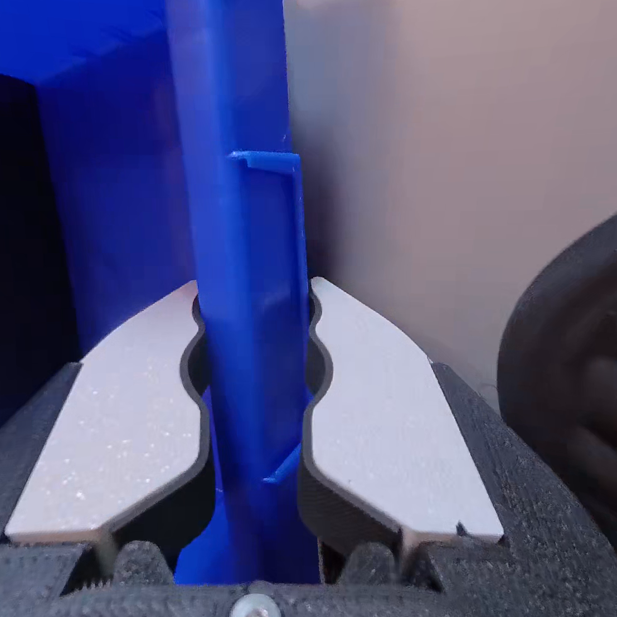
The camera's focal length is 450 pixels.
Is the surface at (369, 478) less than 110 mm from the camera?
yes
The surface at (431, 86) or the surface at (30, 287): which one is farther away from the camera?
Of the surface at (431, 86) and the surface at (30, 287), the one farther from the camera is the surface at (30, 287).
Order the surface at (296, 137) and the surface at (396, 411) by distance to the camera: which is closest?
When the surface at (296, 137) and the surface at (396, 411) are compared by distance to the camera, the closer is the surface at (396, 411).
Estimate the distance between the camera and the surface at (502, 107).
The depth of the surface at (502, 107) is 113 mm.
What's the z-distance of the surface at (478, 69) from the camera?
Relative to the camera, the surface at (478, 69) sits at a depth of 114 mm.
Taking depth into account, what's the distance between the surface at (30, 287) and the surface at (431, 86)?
The distance from the surface at (30, 287) to the surface at (431, 86) is 177 mm.
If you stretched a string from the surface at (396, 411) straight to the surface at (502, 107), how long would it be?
From the surface at (396, 411) to the surface at (502, 107) it is 78 mm.
